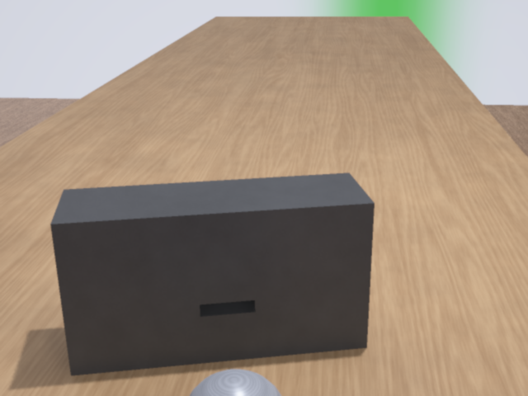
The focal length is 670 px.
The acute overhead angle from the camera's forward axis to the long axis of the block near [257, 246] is 82°.
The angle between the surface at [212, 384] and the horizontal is 23°.
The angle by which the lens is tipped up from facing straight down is 69°.
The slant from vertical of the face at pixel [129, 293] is 0°.
